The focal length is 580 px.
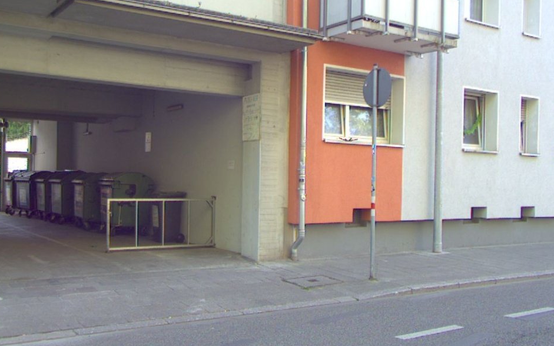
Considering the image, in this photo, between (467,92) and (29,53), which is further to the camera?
(467,92)

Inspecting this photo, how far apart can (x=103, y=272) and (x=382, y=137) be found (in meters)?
6.54

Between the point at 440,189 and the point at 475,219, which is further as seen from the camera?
the point at 475,219

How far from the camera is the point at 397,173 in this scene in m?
12.1

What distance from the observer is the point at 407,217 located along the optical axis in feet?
41.3

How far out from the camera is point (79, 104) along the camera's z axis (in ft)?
43.6

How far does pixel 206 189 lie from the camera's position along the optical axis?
11673 mm

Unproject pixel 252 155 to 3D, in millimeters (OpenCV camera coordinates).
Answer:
(-441, -291, 10170)

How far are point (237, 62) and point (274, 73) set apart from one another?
741 mm

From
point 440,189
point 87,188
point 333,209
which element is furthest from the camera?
point 87,188

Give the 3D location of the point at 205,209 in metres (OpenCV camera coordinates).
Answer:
(-1.47, 0.71, 11.73)

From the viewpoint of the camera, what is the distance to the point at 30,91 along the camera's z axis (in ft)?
41.1

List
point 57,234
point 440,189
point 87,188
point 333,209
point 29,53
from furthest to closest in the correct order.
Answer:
point 87,188, point 440,189, point 57,234, point 333,209, point 29,53

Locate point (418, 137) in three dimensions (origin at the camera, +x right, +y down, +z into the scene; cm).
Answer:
(285, -69, 1245)

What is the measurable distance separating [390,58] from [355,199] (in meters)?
2.82

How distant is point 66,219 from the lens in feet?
51.9

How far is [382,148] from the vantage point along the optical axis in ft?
38.8

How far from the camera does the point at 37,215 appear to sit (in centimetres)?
1681

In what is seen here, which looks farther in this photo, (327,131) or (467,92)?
(467,92)

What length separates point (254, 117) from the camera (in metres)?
10.2

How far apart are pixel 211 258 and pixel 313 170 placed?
2.44 metres

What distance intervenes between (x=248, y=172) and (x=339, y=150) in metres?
1.88

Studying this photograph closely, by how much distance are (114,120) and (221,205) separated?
16.6 ft
